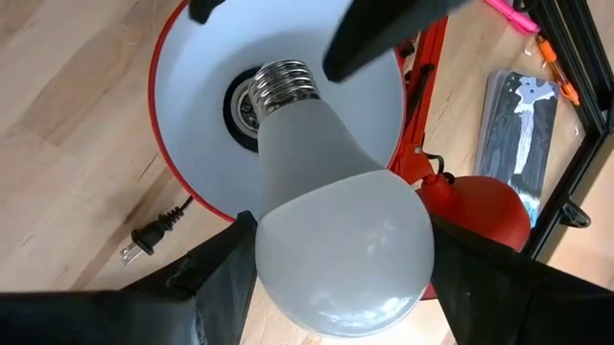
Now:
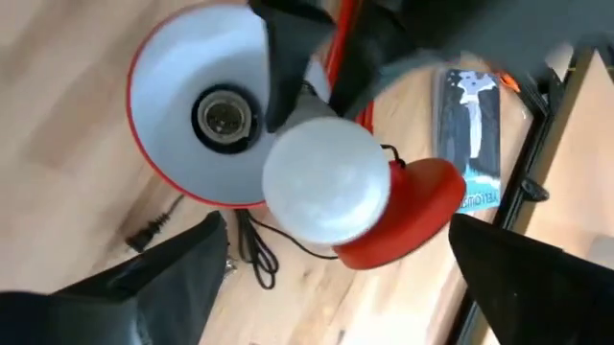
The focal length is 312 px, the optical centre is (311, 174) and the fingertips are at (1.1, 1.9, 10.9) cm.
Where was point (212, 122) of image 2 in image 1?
[246, 112]
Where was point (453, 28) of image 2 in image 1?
out of view
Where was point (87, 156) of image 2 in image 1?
[96, 134]
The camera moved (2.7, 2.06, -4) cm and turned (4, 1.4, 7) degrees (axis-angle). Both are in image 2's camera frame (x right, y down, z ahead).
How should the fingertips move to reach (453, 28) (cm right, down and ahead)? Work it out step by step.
Same point in image 1: out of view, so can't triangulate
Depth ≈ 11.1 cm
Right of the camera = (x - centre x) · depth / focal length = (453 - 311) · 11.1 / 312 = 5.1 cm
Down from the camera = (y - centre y) · depth / focal length = (28 - 174) · 11.1 / 312 = -5.2 cm
Offset = (right, down, depth) - fingertips = (5.1, -5.2, 11.1) - (1.1, 1.9, 10.9) = (4.0, -7.1, 0.2) cm
Between the fingers? no
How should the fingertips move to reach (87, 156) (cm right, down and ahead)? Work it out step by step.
Same point in image 1: (96, 134)
Lens distortion: small
With the camera's turn undone = (96, 134) rotated by (-4, -1.4, -7) degrees = (83, 183)
Disparity in y = 183 - 156 = 27 px
Pixels from centre = 183 - 174 = 9 px
Depth = (focal length · move down - pixels from centre · move ahead) / disparity = (312 · 2.06 - 9 · (-4)) / 27 = (642.72 - (-36)) / 27 = 678.72 / 27 = 25.1 cm
Right of the camera ≈ -18.3 cm
Down from the camera ≈ -1.4 cm
Offset = (right, down, depth) - fingertips = (-18.3, -1.4, 25.1) - (1.1, 1.9, 10.9) = (-19.4, -3.3, 14.2) cm
Between the fingers? no
